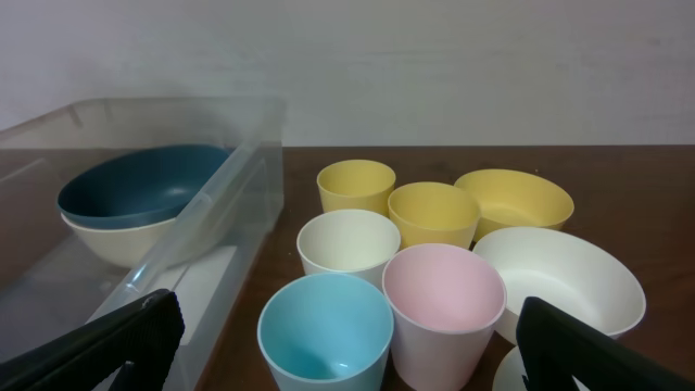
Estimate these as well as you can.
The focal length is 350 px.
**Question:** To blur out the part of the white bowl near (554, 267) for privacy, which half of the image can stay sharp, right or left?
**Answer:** left

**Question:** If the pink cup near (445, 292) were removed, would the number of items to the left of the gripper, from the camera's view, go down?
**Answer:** no

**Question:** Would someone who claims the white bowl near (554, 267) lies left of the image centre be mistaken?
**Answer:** yes

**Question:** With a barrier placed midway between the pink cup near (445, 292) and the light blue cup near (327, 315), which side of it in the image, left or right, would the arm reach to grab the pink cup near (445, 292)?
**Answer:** right

